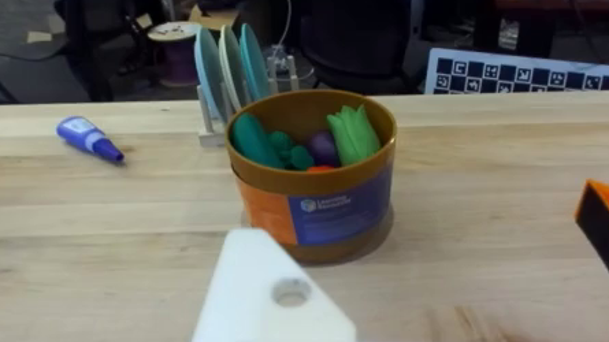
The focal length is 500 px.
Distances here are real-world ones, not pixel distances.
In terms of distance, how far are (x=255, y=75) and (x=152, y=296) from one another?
24.9 cm

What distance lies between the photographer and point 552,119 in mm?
578

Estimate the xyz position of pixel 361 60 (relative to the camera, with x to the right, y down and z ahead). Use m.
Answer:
(0.203, -0.388, 1.738)

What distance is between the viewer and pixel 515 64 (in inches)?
60.07

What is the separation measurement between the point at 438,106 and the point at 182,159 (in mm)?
320

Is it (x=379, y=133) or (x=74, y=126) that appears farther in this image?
(x=74, y=126)

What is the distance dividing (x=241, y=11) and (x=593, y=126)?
272.0 cm

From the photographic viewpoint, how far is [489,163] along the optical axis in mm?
512

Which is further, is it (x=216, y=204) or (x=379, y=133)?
(x=216, y=204)

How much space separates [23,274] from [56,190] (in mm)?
120

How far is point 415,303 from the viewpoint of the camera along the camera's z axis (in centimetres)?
37.0

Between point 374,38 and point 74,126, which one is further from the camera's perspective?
point 374,38

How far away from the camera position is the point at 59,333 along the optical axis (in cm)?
37.9

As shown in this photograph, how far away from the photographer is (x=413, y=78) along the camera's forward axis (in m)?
1.698

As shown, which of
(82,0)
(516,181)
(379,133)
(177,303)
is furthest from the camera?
(82,0)

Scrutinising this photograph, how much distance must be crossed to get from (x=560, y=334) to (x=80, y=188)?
1.518 feet

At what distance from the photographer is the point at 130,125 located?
0.641m

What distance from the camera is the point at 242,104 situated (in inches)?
21.06

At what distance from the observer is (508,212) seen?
0.445 meters

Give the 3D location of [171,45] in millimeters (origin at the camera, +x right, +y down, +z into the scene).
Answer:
(-702, -669, 2733)

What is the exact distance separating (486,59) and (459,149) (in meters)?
1.152

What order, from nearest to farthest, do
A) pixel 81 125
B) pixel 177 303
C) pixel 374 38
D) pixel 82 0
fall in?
1. pixel 177 303
2. pixel 81 125
3. pixel 82 0
4. pixel 374 38

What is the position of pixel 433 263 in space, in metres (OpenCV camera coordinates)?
(0.106, 0.076, 0.401)
